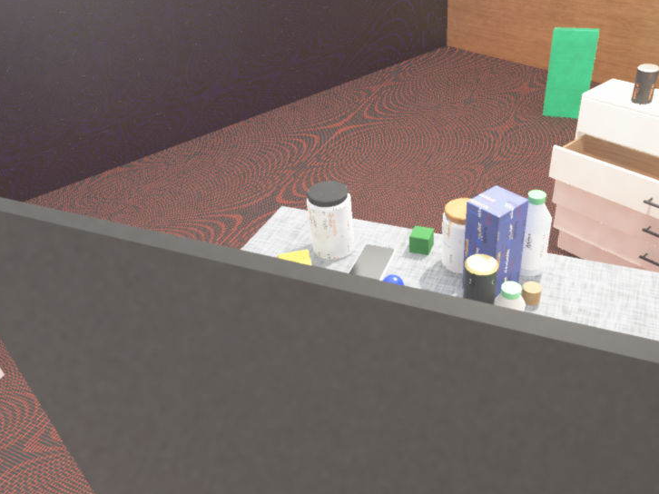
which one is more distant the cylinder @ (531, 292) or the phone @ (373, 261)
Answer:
The phone is further away.
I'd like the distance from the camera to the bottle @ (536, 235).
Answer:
I'd estimate 102.9 centimeters.
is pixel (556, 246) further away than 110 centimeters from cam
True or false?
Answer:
True
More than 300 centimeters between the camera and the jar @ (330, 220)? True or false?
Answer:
False
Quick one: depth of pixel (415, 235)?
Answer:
115.7 centimeters from the camera.
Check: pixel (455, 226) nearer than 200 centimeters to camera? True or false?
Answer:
True
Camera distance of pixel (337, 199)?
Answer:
The camera is 110.5 centimeters from pixel (337, 199).
